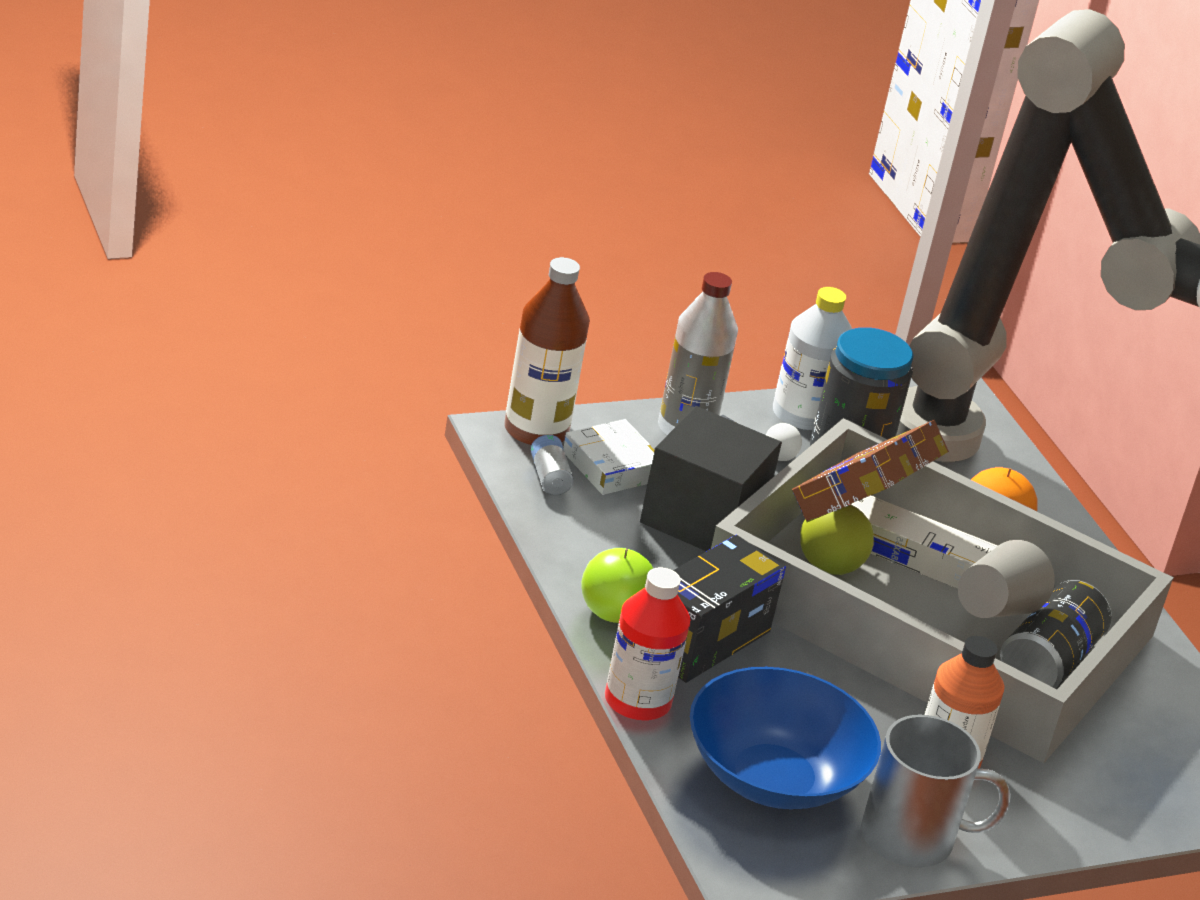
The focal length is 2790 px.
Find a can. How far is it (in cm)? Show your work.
Location: (1058, 633)
Edge pixels: (1034, 612), (1084, 656)
Size in the image = √((1084 − 1034)² + (656 − 612)²) = 67 px
Actual size ≈ 6.4 cm
Depth = focal length × actual size / size in the image = 2790 × 6.4 / 67 = 266.5 cm
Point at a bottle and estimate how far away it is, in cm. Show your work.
Location: (648, 649)
Edge pixels: (616, 636), (683, 650)
Size in the image = √((683 − 616)² + (650 − 636)²) = 68 px
Actual size ≈ 6.2 cm
Depth = focal length × actual size / size in the image = 2790 × 6.2 / 68 = 254.4 cm
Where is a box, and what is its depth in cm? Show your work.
Location: (610, 456)
Edge pixels: (575, 465), (652, 448)
Size in the image = √((652 − 575)² + (465 − 448)²) = 79 px
Actual size ≈ 8.3 cm
Depth = focal length × actual size / size in the image = 2790 × 8.3 / 79 = 293.1 cm
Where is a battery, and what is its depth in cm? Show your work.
Location: (552, 465)
Edge pixels: (542, 436), (561, 494)
Size in the image = √((561 − 542)² + (494 − 436)²) = 61 px
Actual size ≈ 6.6 cm
Depth = focal length × actual size / size in the image = 2790 × 6.6 / 61 = 301.9 cm
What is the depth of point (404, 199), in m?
4.65
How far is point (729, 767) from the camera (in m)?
2.53
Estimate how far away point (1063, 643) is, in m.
2.66
